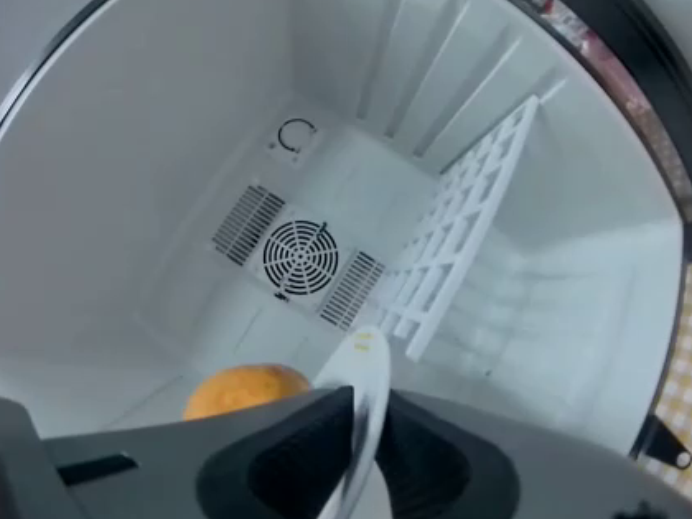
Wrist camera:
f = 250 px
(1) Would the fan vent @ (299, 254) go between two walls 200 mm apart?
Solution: Yes
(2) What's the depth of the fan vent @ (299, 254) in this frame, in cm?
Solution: It's roughly 26 cm from the lens.
